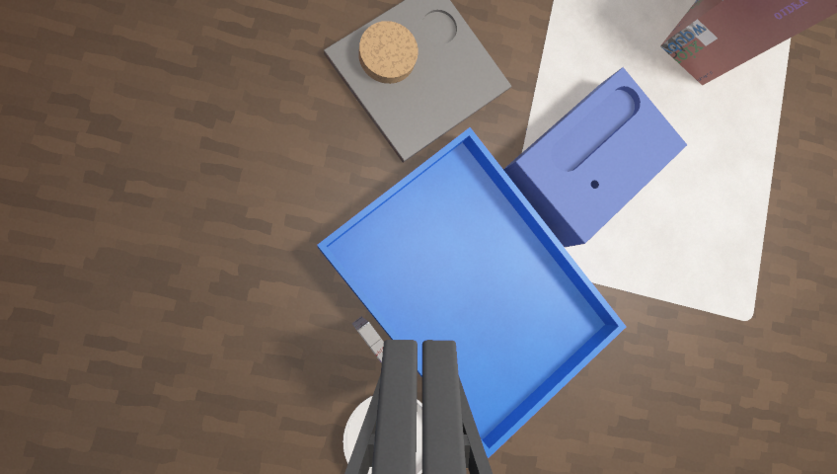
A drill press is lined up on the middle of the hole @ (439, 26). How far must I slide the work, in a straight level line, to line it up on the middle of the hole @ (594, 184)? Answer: ~20 cm.
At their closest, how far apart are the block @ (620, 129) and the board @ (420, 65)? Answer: ~5 cm.
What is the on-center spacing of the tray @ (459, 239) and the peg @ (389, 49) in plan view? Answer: ~22 cm.
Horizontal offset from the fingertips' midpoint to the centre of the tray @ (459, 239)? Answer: ~11 cm.
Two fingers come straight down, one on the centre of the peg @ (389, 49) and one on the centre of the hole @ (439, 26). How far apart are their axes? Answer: ~6 cm.
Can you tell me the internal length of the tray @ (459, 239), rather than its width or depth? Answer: ~21 cm.
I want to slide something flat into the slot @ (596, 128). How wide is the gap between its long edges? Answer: ~3 cm.
